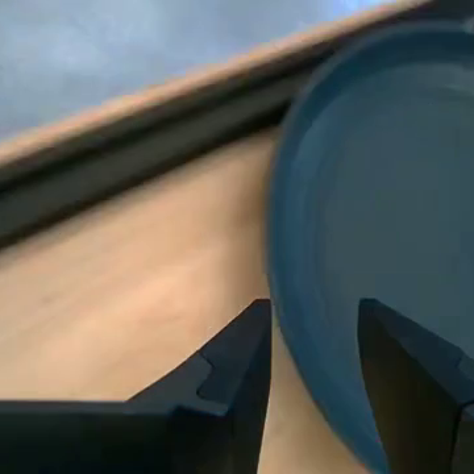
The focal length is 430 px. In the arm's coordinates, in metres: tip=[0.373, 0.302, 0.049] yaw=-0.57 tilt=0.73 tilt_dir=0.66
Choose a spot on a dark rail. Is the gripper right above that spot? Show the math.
Dark rail: at (48, 212)
Going straight down, the gripper lands at: (275, 331)
Error right in the picture ≈ -0.074 m
Error up in the picture ≈ 0.034 m
Picture right, in the arm's axes = (cos(yaw), sin(yaw)) = (cos(-0.57), sin(-0.57)) = (0.842, -0.540)
Picture up, in the arm's axes = (-sin(yaw), cos(yaw)) = (0.540, 0.842)
Move = error right × picture right + error up × picture up = -0.074 × (0.842, -0.540) + 0.034 × (0.540, 0.842) = (-0.044, 0.069) m
New position = tip + move = (0.373, 0.302) + (-0.044, 0.069) = (0.329, 0.371) m
Length of the move = √((-0.044)² + 0.069²) = 0.082 m
Lined up (within 0.02 m)? 0.082 ≥ 0.02, so no
